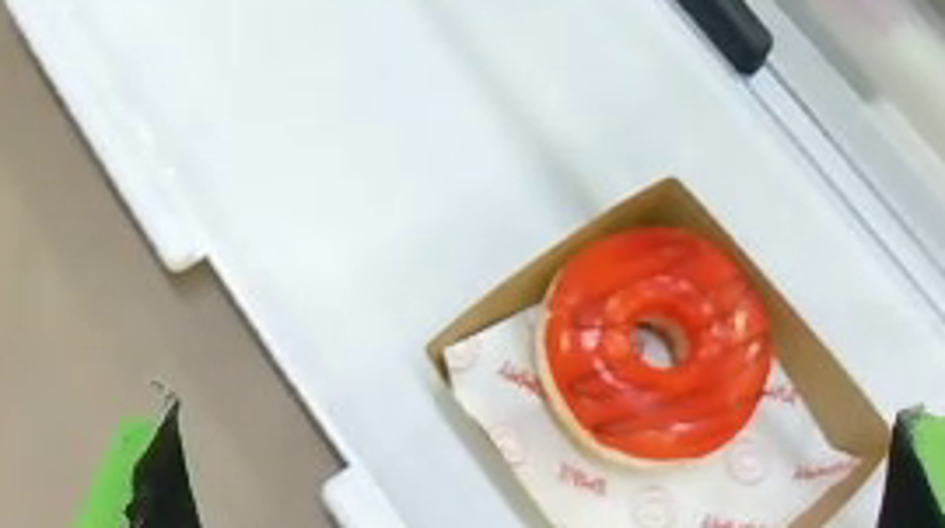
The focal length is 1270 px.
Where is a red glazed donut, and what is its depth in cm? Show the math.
Pixel: (670, 284)
Opposite edges: (656, 229), (656, 463)
Size in pixels = 463 − 229 = 234 px
Actual size ≈ 9.1 cm
Distance from the camera = focal length × actual size ÷ size in pixels = 1270 × 9.1 ÷ 234 = 49.4 cm
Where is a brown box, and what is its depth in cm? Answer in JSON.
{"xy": [841, 407], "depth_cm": 48.4}
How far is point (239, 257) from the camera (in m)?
0.488
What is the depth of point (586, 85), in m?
0.558
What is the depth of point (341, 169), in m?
0.515
